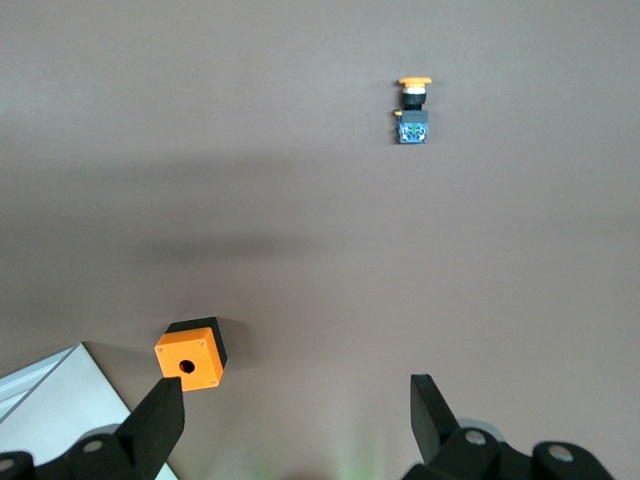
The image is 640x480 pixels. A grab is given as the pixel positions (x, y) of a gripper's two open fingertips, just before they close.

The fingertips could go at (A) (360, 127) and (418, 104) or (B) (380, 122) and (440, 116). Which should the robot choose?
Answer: B

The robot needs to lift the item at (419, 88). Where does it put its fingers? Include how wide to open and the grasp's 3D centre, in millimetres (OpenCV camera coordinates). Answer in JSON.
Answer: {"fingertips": [[389, 111], [432, 111]], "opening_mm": 55, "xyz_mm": [113, -166, 491]}

